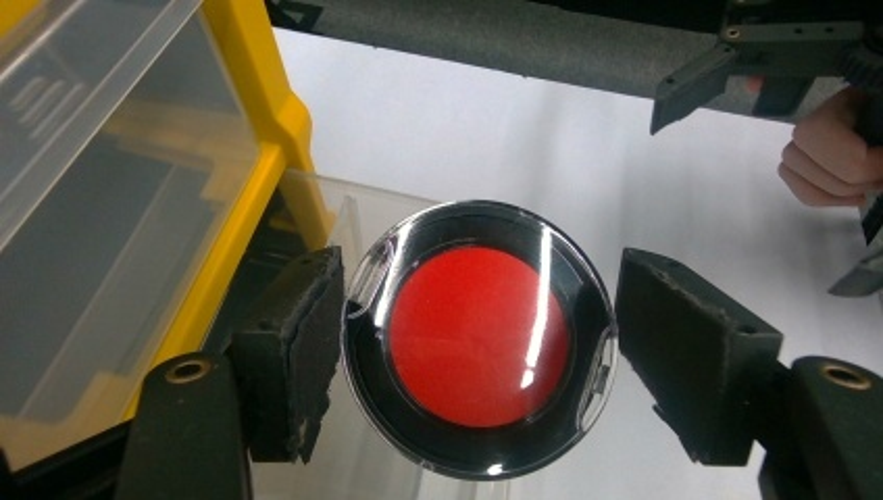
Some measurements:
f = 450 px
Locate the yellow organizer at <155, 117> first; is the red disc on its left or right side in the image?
right
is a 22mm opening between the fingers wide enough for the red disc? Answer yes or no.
no
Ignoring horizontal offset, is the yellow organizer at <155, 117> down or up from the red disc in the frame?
up
